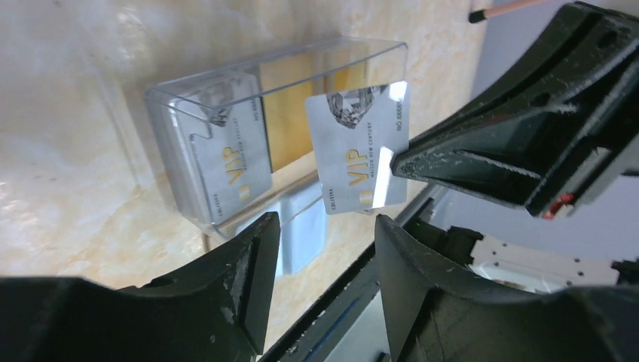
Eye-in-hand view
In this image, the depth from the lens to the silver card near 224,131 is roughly 19.7 cm.
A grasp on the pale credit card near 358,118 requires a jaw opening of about 5.3 cm.
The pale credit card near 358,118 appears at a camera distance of 17.1 cm.
